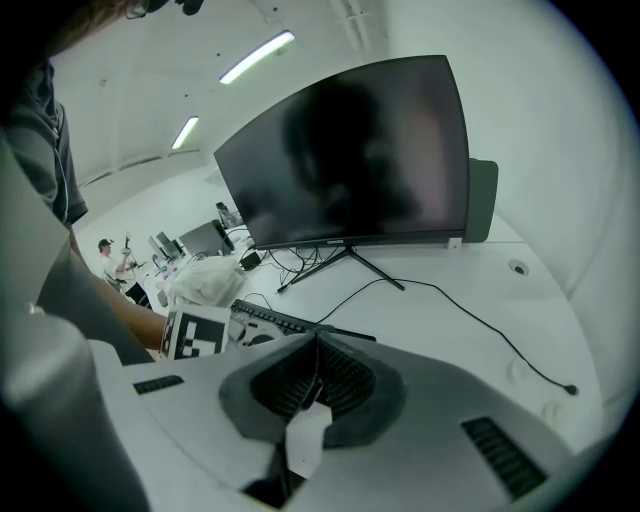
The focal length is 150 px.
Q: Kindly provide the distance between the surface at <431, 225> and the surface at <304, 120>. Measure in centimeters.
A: Estimated: 33.7 centimeters.
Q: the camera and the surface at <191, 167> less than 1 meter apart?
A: no
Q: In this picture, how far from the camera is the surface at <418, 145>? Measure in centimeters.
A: Approximately 20.1 centimeters.
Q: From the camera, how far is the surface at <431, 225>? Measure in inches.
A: Approximately 10.8 inches.
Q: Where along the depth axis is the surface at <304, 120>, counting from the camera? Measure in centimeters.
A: The depth is 23.8 centimeters.
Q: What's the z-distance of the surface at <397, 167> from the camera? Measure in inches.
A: It's about 9.4 inches away.
